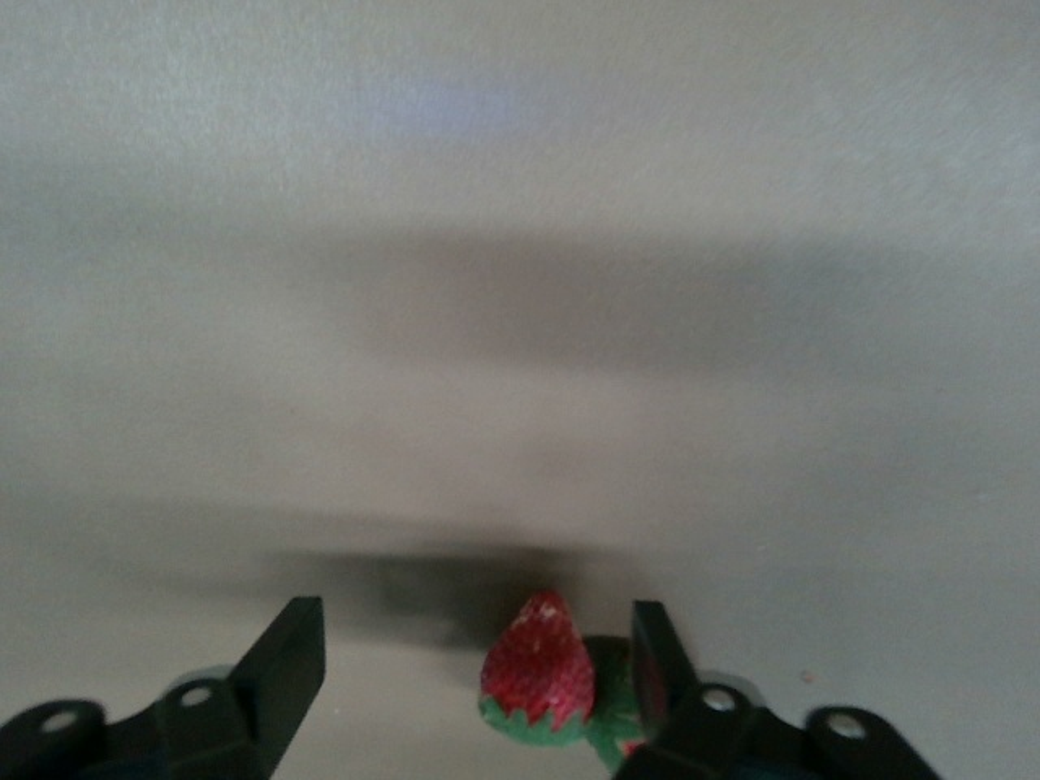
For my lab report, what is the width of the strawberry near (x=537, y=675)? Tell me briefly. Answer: Close to 2.9 centimetres.
